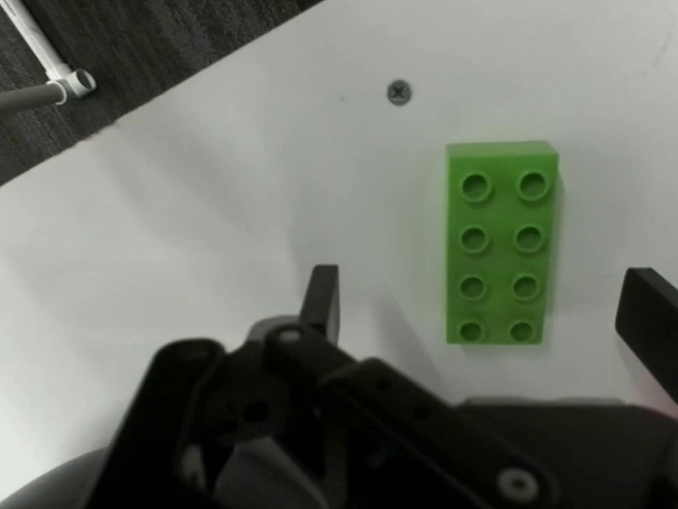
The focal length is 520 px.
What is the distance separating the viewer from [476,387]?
0.650ft

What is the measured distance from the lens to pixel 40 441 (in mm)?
248

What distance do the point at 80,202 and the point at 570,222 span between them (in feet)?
0.57

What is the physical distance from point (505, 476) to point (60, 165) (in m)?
0.18

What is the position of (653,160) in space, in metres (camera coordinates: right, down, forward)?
(0.100, -0.030, 0.157)

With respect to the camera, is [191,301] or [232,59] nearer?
[232,59]

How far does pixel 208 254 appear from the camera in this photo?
7.77 inches

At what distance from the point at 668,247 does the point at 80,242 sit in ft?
0.70

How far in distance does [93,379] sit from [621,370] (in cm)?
21.3

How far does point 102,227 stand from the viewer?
20.1 cm

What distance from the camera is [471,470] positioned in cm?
6.8

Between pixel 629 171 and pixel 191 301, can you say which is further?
pixel 191 301

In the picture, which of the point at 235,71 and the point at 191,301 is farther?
the point at 191,301

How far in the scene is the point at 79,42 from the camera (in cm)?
102.9

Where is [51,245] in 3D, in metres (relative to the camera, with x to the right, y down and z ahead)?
(-0.109, -0.003, 0.209)

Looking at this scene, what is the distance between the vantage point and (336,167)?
17.7 centimetres

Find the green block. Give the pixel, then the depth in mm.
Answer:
[503, 248], 159 mm

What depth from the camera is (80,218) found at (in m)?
0.20
